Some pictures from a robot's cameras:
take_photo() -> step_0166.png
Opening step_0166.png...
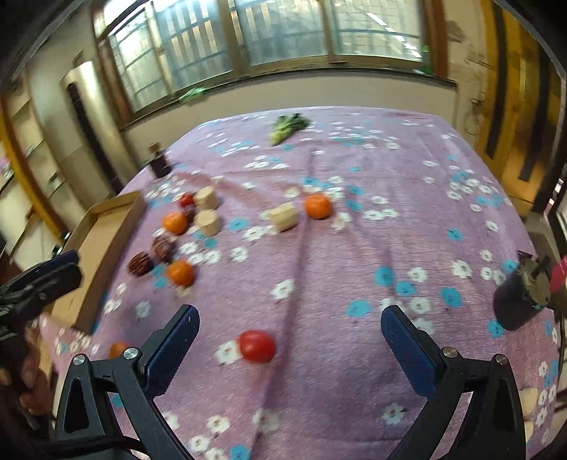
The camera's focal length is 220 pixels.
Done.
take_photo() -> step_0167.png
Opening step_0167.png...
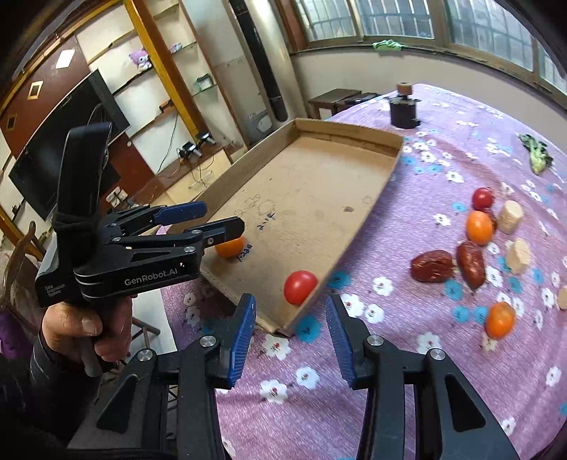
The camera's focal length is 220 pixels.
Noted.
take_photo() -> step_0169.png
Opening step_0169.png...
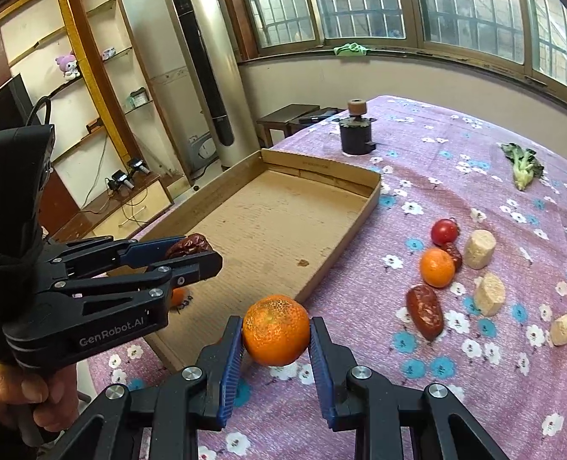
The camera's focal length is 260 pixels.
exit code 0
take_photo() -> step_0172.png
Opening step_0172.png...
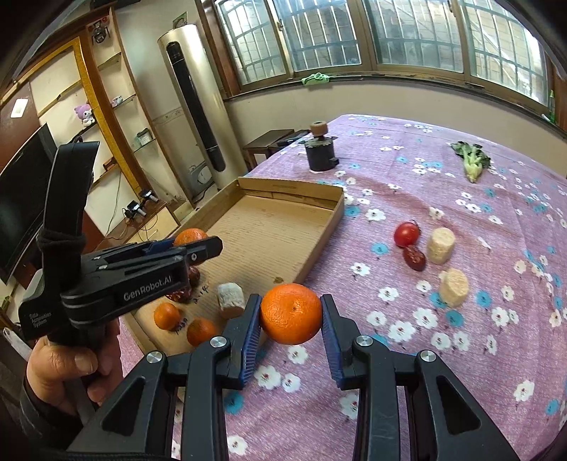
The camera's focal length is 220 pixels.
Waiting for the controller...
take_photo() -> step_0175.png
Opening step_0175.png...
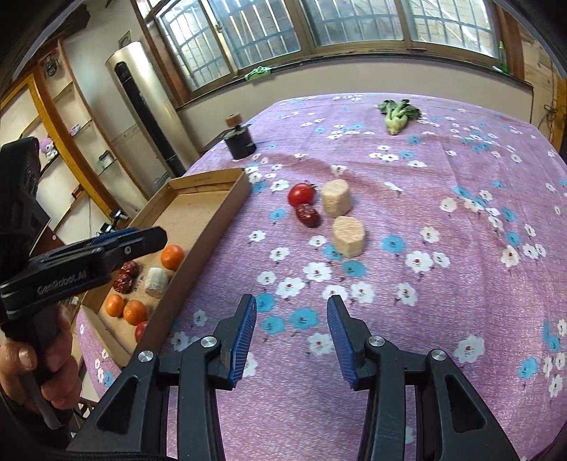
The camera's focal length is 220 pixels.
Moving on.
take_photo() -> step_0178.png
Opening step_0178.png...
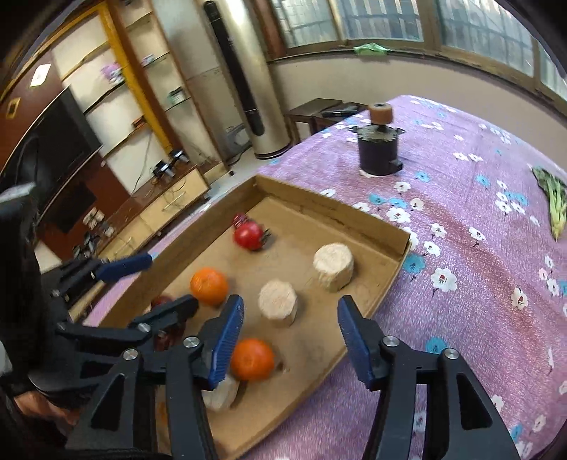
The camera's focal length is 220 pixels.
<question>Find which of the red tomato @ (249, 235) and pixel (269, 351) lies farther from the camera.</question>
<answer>The red tomato @ (249, 235)</answer>
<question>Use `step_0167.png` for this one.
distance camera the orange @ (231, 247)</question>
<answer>Approximately 235 mm</answer>
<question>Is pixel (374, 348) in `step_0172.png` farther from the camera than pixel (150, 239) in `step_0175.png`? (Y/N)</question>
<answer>N</answer>
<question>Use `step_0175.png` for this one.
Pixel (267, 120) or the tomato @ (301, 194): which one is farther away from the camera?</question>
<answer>Pixel (267, 120)</answer>
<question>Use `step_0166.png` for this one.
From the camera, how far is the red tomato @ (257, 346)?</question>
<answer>Approximately 162 mm</answer>
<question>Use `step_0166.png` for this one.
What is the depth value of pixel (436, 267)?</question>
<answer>Approximately 199 mm</answer>
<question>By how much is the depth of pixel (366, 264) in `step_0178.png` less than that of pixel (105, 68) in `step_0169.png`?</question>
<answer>1105 mm</answer>
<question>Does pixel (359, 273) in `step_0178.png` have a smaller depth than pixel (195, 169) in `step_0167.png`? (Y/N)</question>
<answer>Y</answer>
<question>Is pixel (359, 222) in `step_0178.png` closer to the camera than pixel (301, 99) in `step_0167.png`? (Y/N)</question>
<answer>Y</answer>
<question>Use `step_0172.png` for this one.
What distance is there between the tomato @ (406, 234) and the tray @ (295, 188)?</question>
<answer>Approximately 179 mm</answer>
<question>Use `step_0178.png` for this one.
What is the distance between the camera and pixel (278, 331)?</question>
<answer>Approximately 175 mm</answer>
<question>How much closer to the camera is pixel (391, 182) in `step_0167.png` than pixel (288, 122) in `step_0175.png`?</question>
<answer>228 mm</answer>
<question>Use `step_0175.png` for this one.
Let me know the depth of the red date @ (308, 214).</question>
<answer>Approximately 232 mm</answer>
